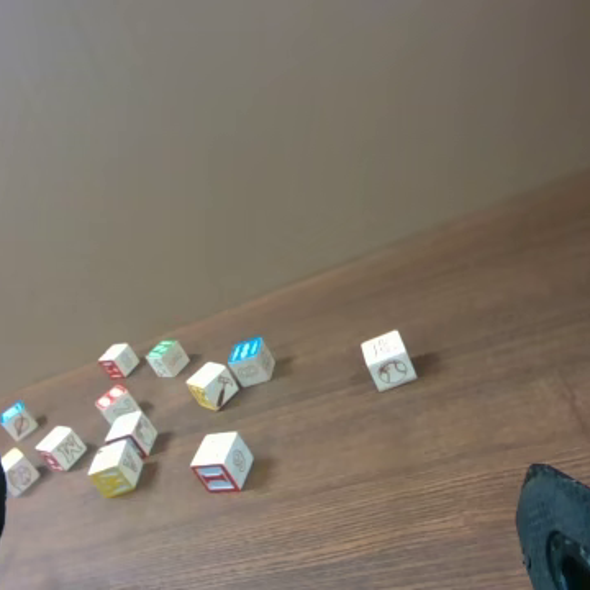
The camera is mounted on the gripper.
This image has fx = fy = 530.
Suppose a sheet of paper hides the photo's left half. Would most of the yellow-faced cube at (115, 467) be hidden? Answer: Yes.
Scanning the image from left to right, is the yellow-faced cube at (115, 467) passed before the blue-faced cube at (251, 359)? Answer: Yes.
